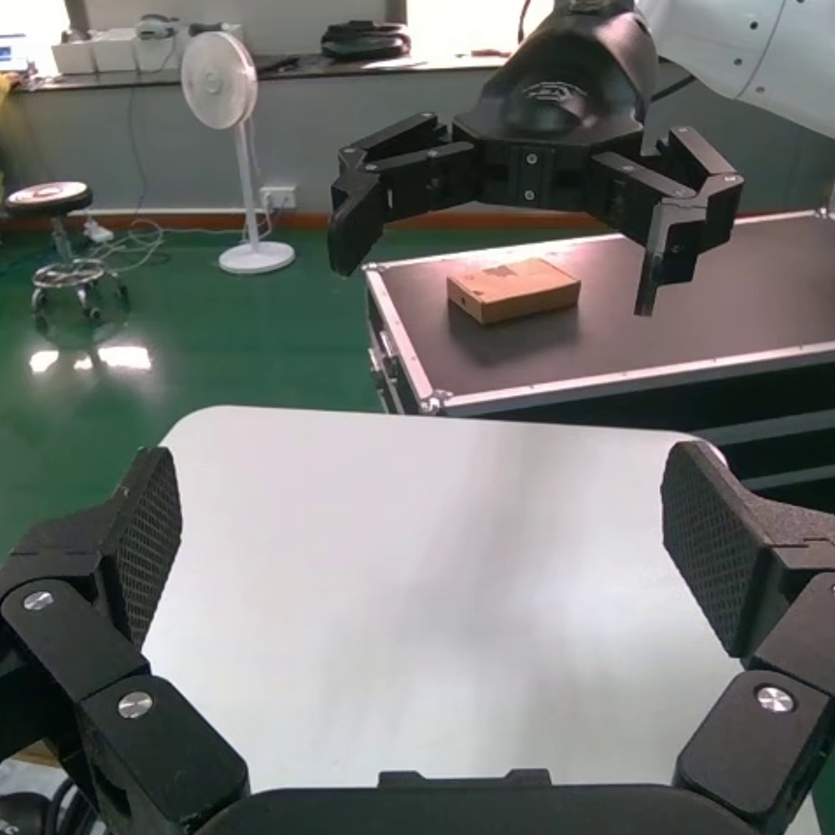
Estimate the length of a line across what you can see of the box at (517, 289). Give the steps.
True size: about 25.8 cm
Endpoints: (451, 304), (571, 277)
Apparent size = sqrt((571 - 451)^2 + (304 - 277)^2) = 123 px
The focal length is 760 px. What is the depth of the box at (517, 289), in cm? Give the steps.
Distance = focal length * true size / apparent size = 760 * 25.8 / 123 = 159.4 cm
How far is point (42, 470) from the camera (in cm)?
195.6
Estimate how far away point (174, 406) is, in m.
2.198
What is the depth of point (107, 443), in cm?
204.7
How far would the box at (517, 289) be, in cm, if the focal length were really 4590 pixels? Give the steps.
Distance = focal length * true size / apparent size = 4590 * 25.8 / 123 = 962.8 cm
